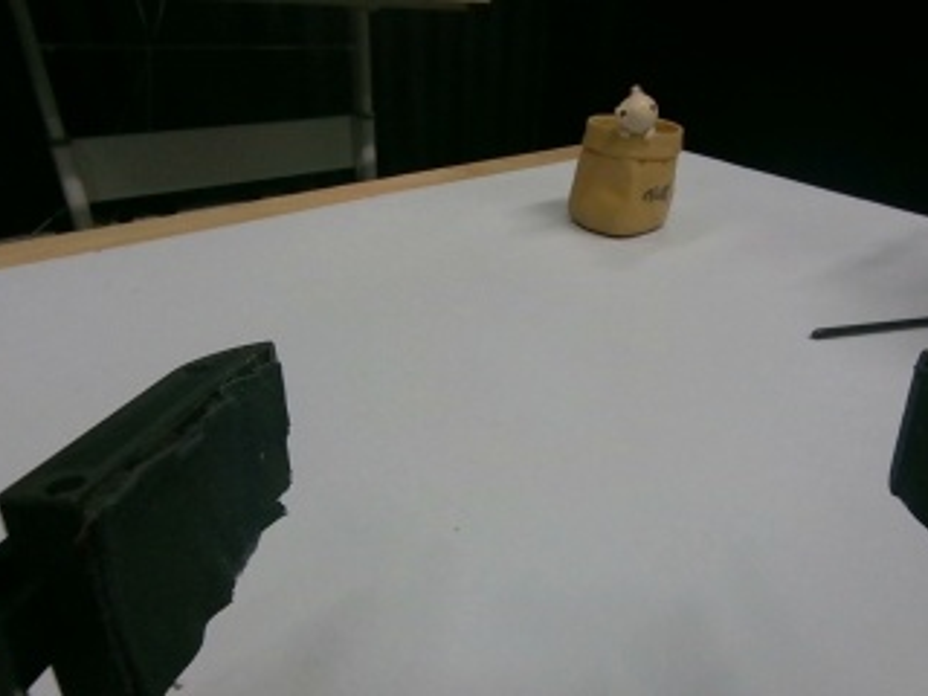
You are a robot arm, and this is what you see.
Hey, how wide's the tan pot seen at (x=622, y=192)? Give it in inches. The tan pot seen at (x=622, y=192): about 2.9 inches.
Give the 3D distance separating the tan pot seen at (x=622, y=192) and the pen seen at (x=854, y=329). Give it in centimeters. My estimate is 18.6 centimeters.
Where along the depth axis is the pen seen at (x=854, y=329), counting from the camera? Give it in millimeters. It's about 379 millimeters away.
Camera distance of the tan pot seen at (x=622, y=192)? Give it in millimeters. The tan pot seen at (x=622, y=192) sits about 465 millimeters away.
